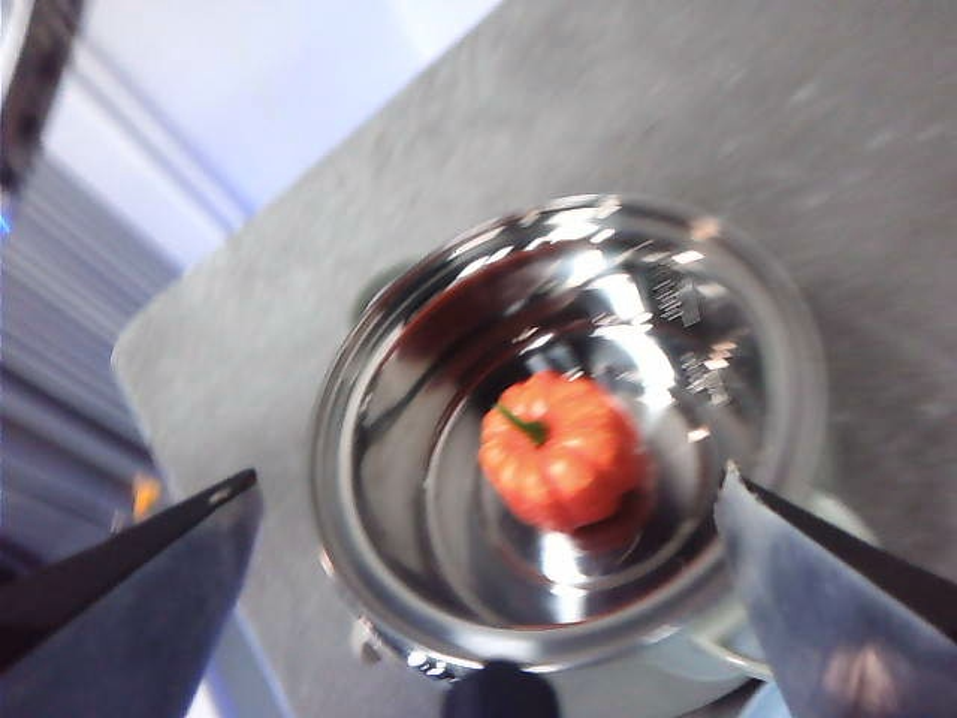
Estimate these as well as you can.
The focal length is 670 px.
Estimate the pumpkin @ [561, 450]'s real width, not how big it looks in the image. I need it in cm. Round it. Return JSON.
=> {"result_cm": 8}
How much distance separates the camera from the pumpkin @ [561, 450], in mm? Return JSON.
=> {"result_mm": 313}
